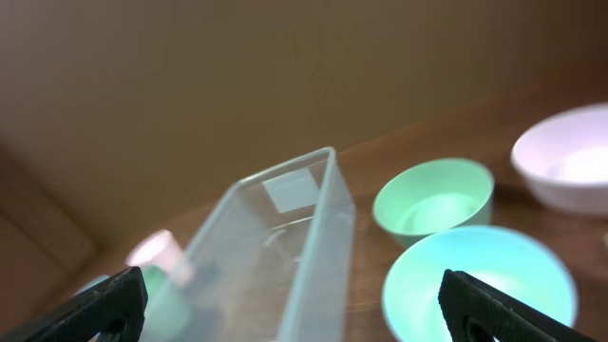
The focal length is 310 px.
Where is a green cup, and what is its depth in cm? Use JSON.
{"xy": [433, 199], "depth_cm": 37.0}
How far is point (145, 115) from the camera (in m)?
0.682
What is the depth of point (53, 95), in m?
0.703
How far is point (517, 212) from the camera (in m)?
0.303
